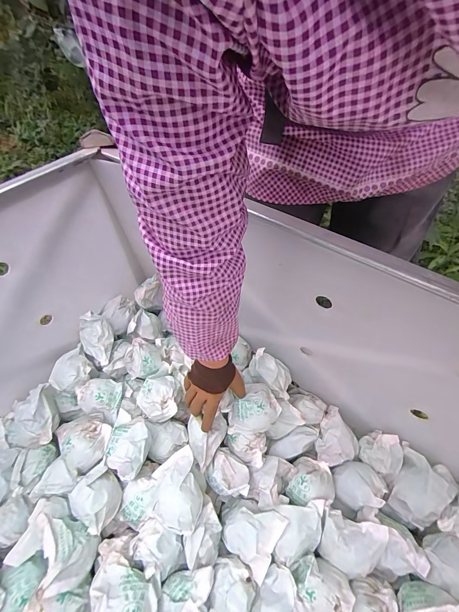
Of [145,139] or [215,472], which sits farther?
[215,472]

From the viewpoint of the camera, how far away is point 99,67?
17.9 cm

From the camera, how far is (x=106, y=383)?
69.0 centimetres

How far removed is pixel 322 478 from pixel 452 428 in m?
0.260

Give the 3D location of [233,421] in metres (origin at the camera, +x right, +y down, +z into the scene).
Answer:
(0.008, 0.257, 0.649)

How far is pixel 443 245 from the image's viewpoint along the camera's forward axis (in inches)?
45.14

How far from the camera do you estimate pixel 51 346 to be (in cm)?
73.1

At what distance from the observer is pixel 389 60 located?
16.9 centimetres

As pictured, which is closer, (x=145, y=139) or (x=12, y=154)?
(x=145, y=139)

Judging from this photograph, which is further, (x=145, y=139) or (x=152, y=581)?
(x=152, y=581)

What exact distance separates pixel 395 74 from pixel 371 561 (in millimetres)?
707

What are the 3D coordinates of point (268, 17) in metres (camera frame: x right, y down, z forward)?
(0.019, -0.139, 0.140)

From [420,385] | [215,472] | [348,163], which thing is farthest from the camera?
[215,472]

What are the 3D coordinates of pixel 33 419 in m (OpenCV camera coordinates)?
(-0.428, 0.248, 0.635)

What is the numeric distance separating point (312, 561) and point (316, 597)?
4.5 cm

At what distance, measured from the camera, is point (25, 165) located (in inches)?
78.72

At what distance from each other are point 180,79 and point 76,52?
1534mm

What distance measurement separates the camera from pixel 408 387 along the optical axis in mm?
511

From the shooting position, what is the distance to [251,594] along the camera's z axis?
19.99 inches

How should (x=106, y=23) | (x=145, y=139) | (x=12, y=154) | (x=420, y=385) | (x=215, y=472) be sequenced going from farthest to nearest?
(x=12, y=154) → (x=215, y=472) → (x=420, y=385) → (x=145, y=139) → (x=106, y=23)

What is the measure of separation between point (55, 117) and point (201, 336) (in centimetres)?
265.9

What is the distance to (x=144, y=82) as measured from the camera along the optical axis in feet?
0.571

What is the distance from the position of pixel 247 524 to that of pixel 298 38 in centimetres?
69.2
